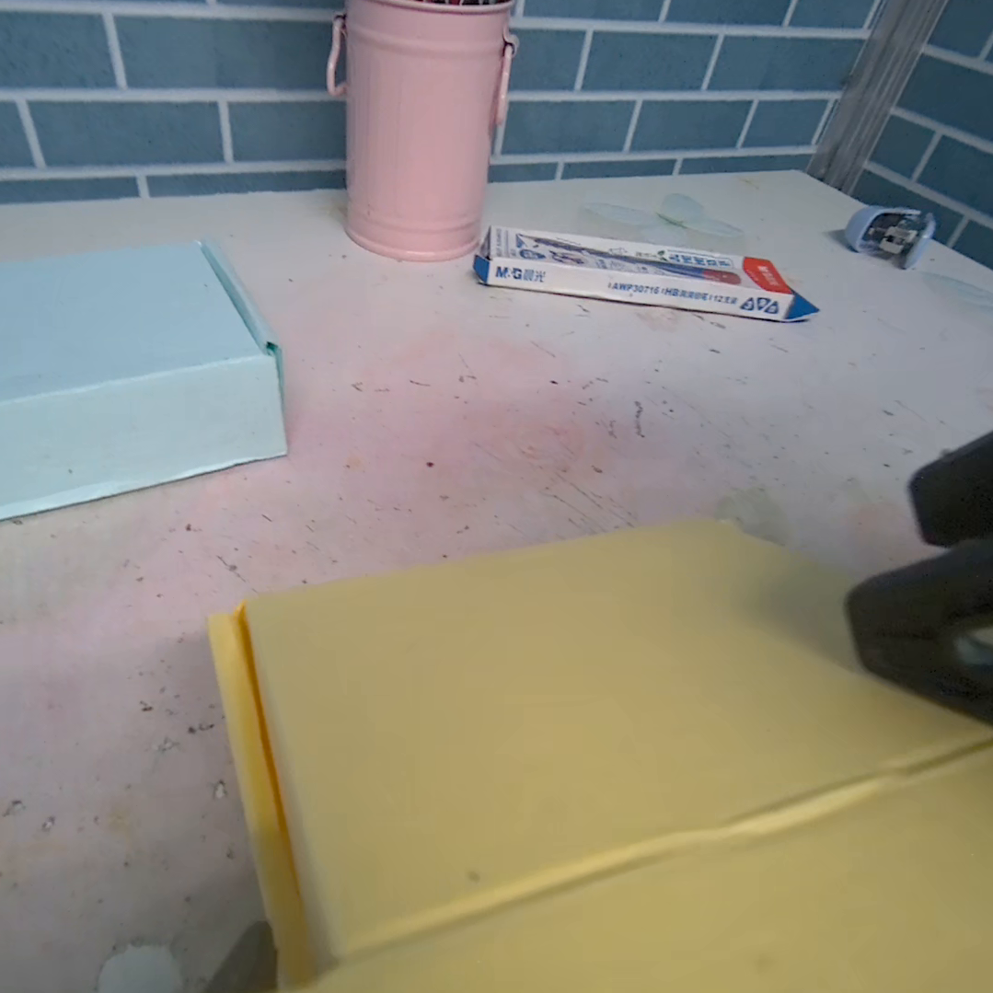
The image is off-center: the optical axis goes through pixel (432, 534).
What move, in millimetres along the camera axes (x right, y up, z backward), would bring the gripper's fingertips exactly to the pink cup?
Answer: 12, 315, -232
